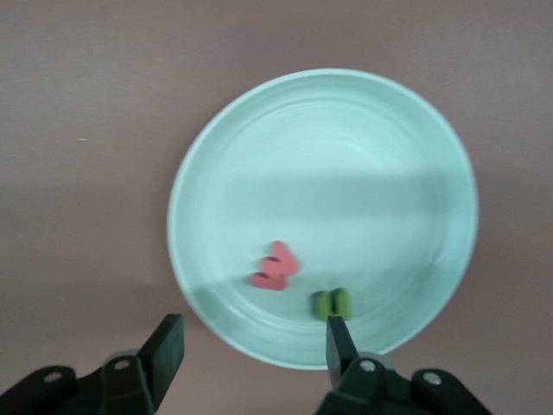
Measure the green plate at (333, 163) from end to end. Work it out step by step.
Actual size: about 19.7 cm
Edges: (170, 257), (473, 177)
Size in the image = sqrt((473 - 170)^2 + (257 - 177)^2) = 313 px
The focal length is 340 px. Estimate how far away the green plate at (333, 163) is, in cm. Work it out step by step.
Depth = focal length * actual size / size in the image = 340 * 19.7 / 313 = 21.4 cm
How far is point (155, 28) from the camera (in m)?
0.204
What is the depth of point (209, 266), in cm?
22.8
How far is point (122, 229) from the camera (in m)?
0.229
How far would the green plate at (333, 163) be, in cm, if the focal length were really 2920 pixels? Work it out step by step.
Depth = focal length * actual size / size in the image = 2920 * 19.7 / 313 = 183.8 cm
